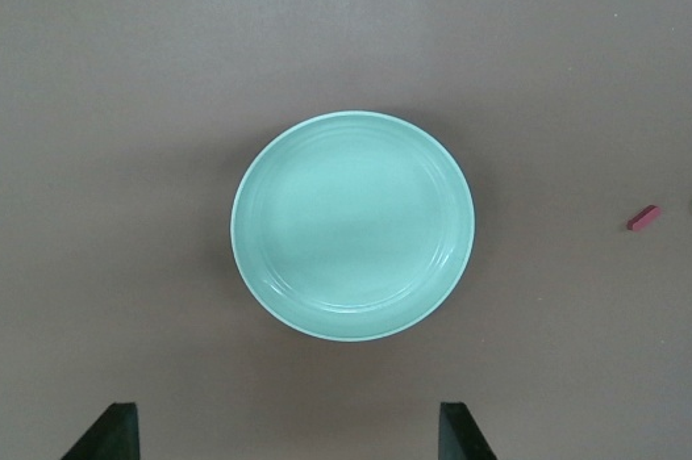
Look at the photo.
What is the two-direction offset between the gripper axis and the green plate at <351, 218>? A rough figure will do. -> Right by 0.03 m, up by 0.04 m.
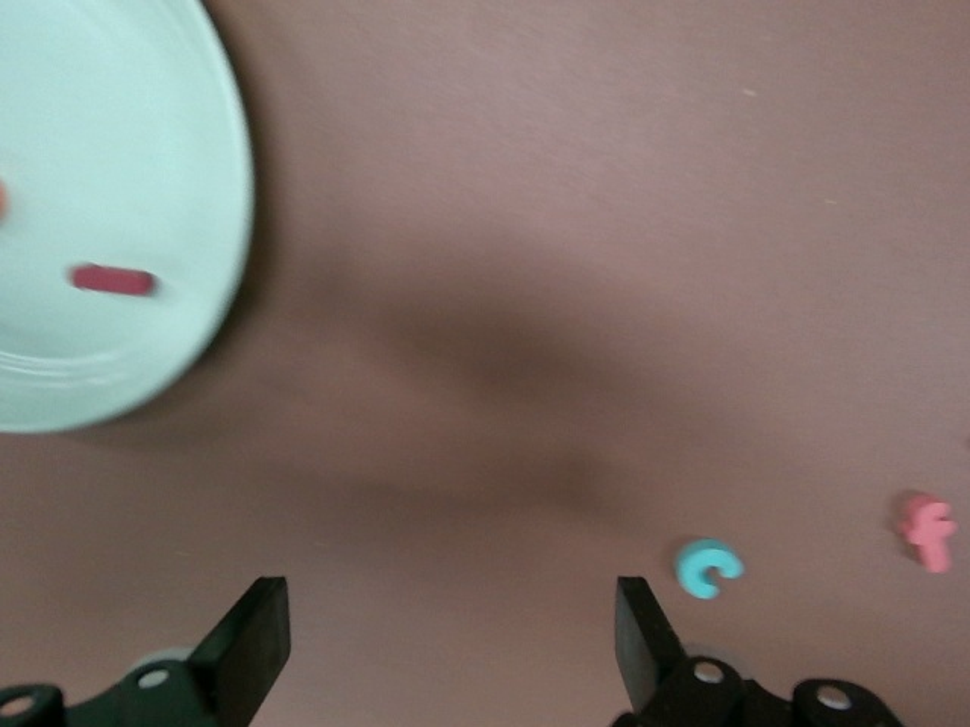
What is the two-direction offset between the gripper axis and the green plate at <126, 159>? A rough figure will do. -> Left by 0.12 m, up by 0.13 m.
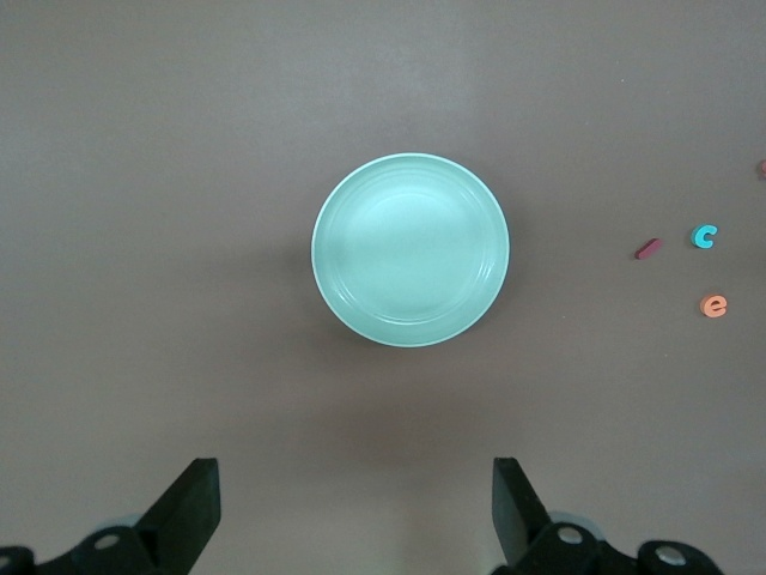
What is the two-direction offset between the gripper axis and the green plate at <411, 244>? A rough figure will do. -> Right by 0.03 m, up by 0.08 m.
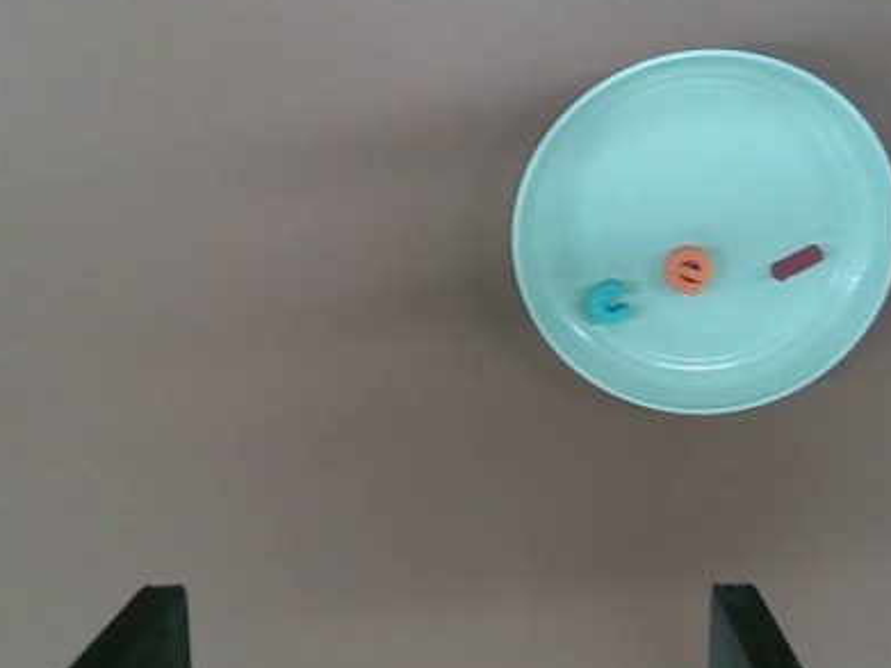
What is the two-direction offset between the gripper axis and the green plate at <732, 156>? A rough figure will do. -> Right by 0.13 m, up by 0.10 m.
